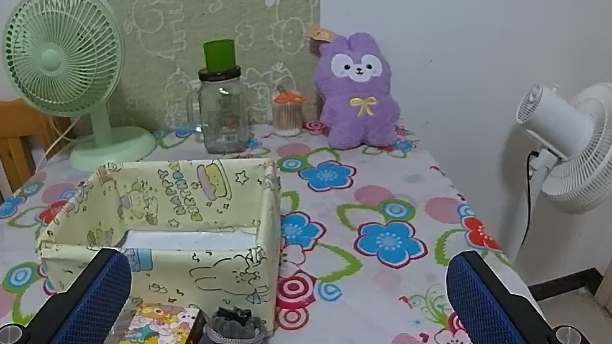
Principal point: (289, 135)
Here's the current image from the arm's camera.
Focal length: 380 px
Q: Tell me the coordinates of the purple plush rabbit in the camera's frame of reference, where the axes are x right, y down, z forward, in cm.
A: (12.1, -5.2, 62.3)
